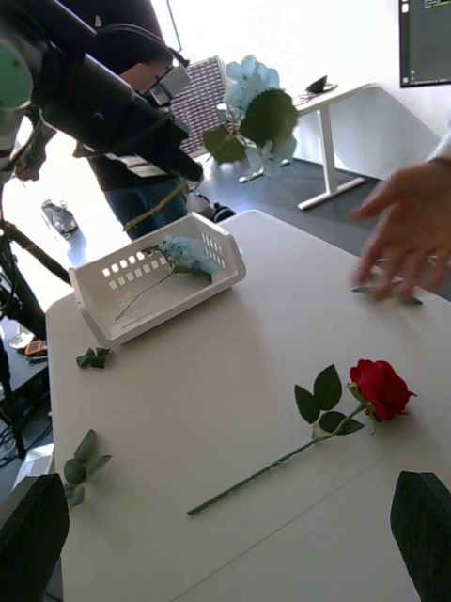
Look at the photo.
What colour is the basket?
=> White
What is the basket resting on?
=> A white table
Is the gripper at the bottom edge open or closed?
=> Open
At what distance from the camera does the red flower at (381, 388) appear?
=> Approx. 19 inches.
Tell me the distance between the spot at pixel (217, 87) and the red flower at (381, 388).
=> Approx. 178 inches.
